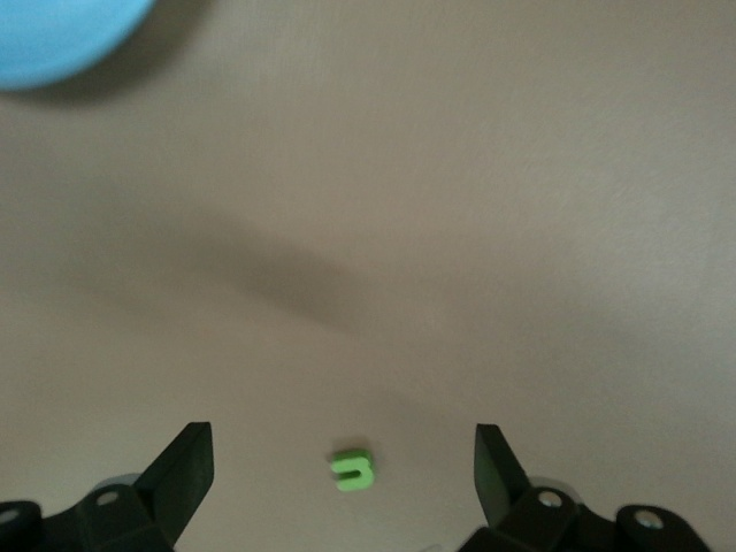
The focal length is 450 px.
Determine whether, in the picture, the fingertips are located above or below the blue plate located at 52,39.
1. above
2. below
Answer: 2
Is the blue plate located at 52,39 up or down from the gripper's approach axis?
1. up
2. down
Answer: 1
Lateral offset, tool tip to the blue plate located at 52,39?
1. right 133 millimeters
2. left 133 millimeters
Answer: 2
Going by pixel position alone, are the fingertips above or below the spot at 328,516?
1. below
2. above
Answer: 2
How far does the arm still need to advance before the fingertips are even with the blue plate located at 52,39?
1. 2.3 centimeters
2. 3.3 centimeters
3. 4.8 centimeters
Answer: 3
